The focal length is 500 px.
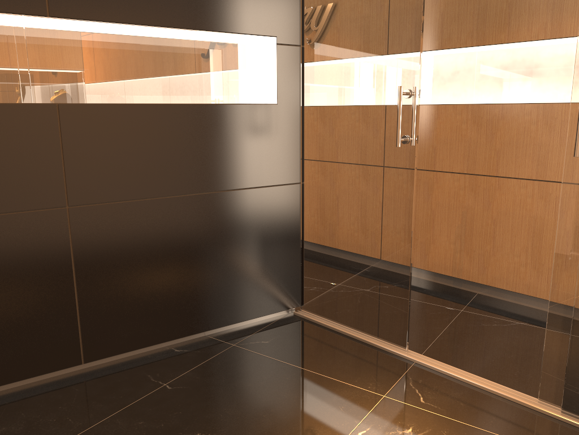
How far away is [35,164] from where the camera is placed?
2461 mm

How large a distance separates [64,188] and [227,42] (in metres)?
1.22

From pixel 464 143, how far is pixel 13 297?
3127 mm

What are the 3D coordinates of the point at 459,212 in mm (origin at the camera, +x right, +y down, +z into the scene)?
(1320, -37, 3884)

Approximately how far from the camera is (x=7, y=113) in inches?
92.8

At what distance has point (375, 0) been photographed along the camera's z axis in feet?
8.99

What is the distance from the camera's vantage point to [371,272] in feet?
9.99

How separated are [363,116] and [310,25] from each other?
70cm

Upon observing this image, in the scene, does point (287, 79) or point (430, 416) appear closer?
point (430, 416)

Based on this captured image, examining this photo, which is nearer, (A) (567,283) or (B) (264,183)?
(A) (567,283)

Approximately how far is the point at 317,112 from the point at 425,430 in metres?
1.90

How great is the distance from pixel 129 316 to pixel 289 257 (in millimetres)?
1107

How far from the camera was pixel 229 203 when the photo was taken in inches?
122

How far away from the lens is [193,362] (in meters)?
2.88

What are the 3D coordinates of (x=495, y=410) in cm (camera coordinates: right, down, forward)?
(99, 92, 241)

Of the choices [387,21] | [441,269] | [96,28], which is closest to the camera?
[96,28]

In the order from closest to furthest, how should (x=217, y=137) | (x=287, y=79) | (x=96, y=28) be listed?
(x=96, y=28) < (x=217, y=137) < (x=287, y=79)

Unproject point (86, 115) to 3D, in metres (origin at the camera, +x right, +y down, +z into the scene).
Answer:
(-1.03, -0.52, 2.55)

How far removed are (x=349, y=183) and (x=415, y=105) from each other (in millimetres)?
638

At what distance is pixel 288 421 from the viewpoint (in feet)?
7.66

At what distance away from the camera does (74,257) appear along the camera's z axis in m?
2.64

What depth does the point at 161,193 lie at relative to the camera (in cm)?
284

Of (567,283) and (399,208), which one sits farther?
(399,208)
